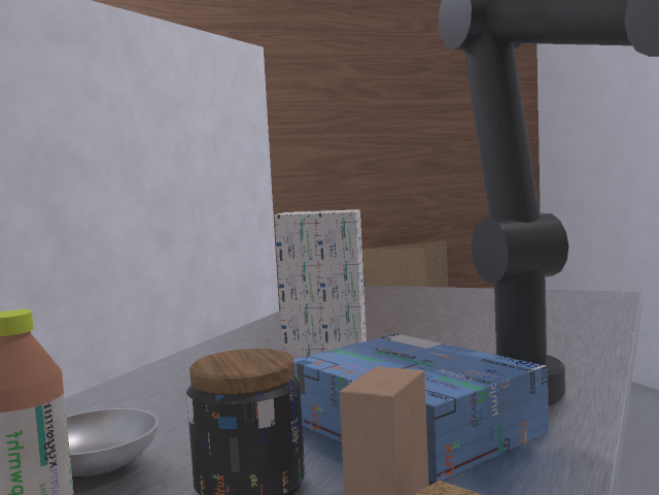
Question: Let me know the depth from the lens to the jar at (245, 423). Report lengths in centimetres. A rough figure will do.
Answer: 52

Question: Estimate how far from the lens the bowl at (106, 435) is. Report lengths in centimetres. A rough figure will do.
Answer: 66

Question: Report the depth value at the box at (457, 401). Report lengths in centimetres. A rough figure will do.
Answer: 56

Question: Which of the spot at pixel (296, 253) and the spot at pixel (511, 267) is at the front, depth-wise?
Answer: spot at pixel (511, 267)

